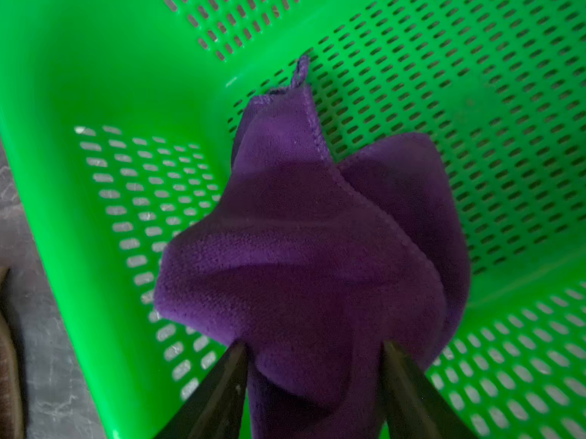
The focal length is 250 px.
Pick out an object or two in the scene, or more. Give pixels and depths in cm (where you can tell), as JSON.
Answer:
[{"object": "purple cloth", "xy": [305, 245]}, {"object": "basket", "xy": [540, 148], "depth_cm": 13.6}]

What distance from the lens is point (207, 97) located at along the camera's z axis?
7.44 inches

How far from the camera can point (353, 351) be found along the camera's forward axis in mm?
81

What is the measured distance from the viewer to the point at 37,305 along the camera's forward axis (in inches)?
9.27

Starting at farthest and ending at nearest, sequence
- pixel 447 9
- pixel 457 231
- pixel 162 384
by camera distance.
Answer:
pixel 447 9 > pixel 457 231 > pixel 162 384

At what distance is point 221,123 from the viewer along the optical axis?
19.1 cm

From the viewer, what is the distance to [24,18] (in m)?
0.118

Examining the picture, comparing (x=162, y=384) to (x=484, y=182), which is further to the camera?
(x=484, y=182)

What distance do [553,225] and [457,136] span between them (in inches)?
2.76

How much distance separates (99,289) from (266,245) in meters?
0.068

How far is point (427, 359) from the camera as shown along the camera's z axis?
0.101 m

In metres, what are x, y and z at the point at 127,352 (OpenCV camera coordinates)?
(-0.062, 0.046, 0.101)

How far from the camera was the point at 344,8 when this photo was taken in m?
0.170

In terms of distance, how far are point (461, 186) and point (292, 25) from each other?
0.501 ft

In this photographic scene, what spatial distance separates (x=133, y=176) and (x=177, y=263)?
0.229 feet

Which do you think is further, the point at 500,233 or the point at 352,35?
the point at 352,35

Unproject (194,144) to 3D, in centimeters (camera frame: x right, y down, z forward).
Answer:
(-6.7, -4.9, 18.0)

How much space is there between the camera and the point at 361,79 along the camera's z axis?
0.544ft
